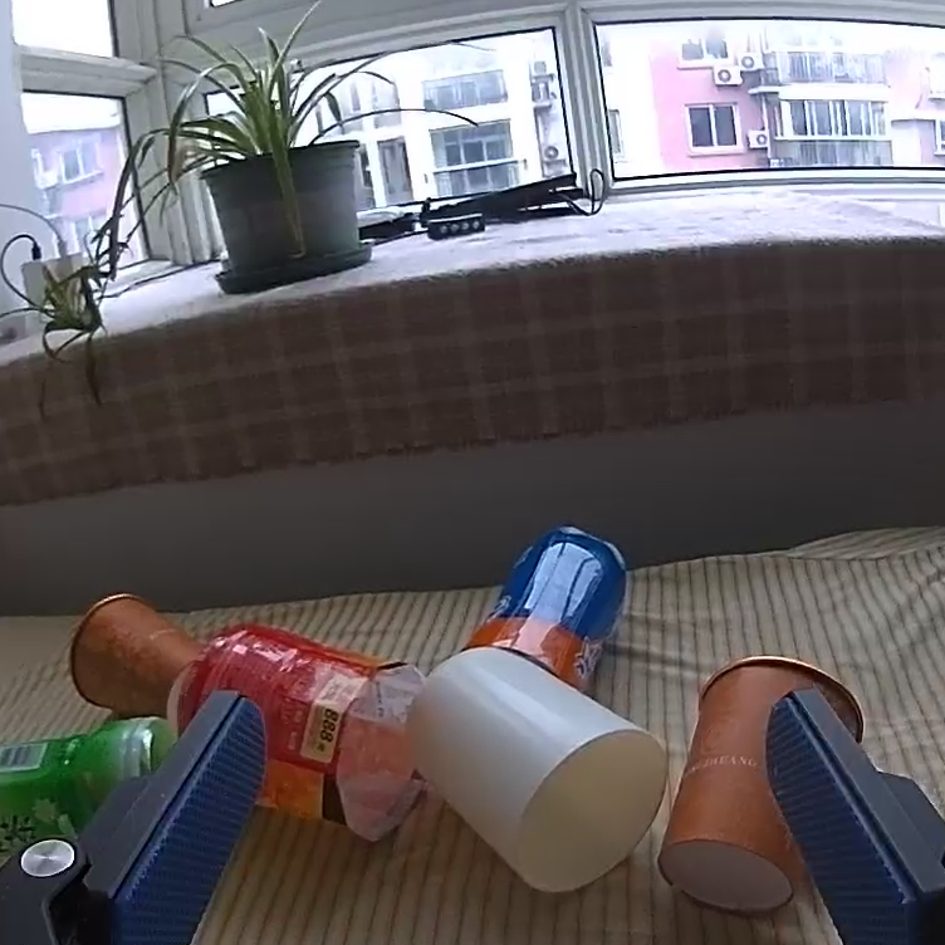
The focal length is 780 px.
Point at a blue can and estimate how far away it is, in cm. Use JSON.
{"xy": [558, 598], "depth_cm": 37.4}
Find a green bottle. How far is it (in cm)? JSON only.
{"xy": [55, 775], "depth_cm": 28.3}
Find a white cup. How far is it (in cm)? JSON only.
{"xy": [532, 775], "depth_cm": 25.2}
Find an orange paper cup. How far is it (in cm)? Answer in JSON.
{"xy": [739, 813], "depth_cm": 23.8}
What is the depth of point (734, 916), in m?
0.25
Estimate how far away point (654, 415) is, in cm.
56.1
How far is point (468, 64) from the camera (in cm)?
114.1
